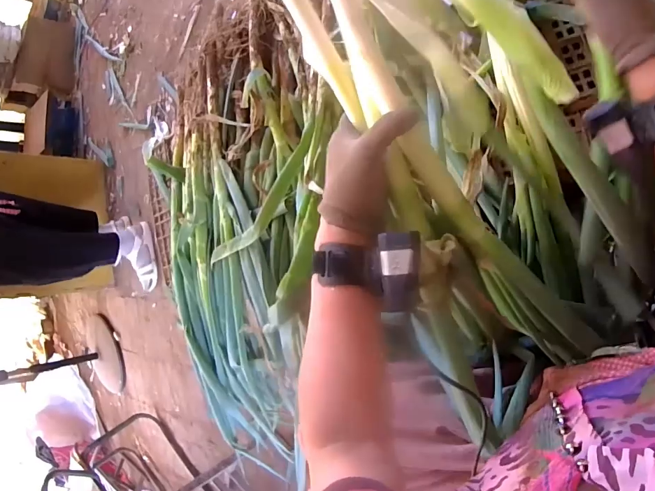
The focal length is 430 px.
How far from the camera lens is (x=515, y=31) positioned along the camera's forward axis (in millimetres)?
225

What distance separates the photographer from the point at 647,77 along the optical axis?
23.4 centimetres

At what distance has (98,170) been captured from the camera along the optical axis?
182.1 cm

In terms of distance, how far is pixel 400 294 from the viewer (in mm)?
372

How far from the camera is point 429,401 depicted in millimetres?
509

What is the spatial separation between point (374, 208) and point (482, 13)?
0.200 meters

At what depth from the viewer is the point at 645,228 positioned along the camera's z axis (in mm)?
344

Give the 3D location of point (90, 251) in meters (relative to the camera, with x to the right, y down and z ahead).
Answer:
(-0.971, 0.050, 1.556)

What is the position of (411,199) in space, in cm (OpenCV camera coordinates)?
(7.7, -4.2, 39.1)

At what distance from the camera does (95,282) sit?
6.573 feet

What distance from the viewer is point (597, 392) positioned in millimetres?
302

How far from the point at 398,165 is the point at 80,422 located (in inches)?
110.73

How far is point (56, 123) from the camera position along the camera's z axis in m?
1.942

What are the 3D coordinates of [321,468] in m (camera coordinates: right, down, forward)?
(-0.014, 0.193, 0.337)

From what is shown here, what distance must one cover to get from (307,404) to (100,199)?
5.860 feet
